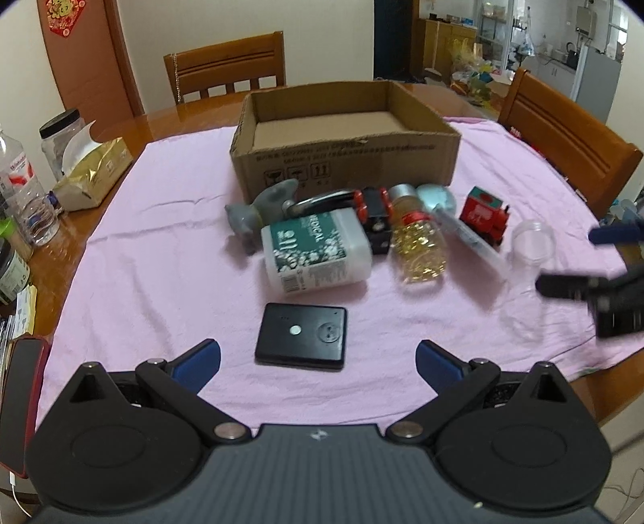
the pink-covered bench located at (161, 242) ↔ the empty cardboard box located at (346, 161) distance:
22 centimetres.
depth at the empty cardboard box located at (346, 161):
29 centimetres.
the point at (411, 253) distance to camera:
25 centimetres.
the point at (454, 152) camera range:
30 centimetres.
the point at (266, 310)/the pink-covered bench located at (161, 242) farther from lens:
The pink-covered bench located at (161, 242).
the point at (371, 398) depth (from camera):
20 centimetres.
the point at (425, 421) camera distance:
6 centimetres.
the point at (454, 152)–the point at (266, 310) distance:
26 centimetres.
